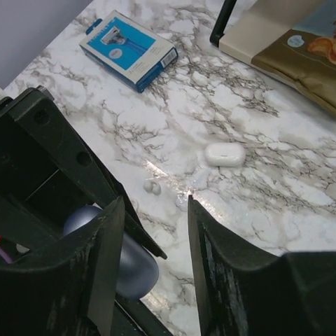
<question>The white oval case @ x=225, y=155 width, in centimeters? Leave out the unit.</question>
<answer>3.9</answer>
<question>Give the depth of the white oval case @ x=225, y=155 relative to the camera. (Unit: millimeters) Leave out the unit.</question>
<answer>443</answer>
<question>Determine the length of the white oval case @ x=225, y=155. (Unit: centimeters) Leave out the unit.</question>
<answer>6.5</answer>
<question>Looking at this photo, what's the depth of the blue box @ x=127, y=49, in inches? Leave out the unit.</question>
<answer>22.1</answer>
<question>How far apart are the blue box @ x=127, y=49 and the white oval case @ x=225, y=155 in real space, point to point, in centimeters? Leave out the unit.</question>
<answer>30.6</answer>
